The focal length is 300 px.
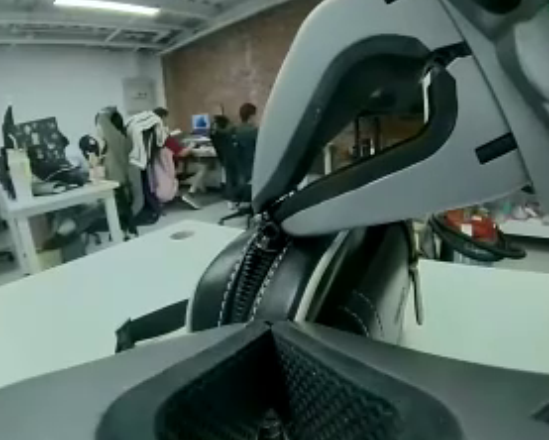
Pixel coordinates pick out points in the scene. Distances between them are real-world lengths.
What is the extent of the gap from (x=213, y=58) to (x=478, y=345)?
4.577 metres

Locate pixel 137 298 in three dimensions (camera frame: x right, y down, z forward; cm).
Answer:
(-22.1, 13.3, 46.4)

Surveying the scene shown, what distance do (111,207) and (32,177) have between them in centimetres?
48.2

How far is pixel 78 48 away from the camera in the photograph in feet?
11.600

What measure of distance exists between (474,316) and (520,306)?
92mm

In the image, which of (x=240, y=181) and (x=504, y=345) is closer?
(x=504, y=345)

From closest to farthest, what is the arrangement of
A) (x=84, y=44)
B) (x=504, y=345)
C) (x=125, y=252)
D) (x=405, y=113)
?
(x=504, y=345), (x=125, y=252), (x=405, y=113), (x=84, y=44)

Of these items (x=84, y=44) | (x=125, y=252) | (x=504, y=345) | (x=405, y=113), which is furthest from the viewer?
(x=84, y=44)

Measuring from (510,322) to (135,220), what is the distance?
2.237 metres

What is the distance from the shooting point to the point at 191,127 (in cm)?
459.4

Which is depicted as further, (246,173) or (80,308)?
(246,173)

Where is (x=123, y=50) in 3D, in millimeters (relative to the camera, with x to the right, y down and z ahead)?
(-2487, -2708, 4039)

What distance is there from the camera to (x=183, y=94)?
4536mm

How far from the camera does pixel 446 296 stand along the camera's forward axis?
0.467 meters

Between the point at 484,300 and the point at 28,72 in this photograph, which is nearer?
the point at 484,300

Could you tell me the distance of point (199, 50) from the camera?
160.49 inches

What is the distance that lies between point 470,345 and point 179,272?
0.487m

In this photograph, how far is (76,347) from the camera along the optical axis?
350 millimetres

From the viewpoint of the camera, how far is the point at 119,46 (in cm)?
397.2

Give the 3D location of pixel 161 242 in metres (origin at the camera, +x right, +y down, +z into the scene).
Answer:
(-0.257, 0.056, 0.661)

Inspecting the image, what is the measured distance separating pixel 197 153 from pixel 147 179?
5.200 ft

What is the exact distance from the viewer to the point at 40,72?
3271 mm

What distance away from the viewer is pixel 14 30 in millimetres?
2692
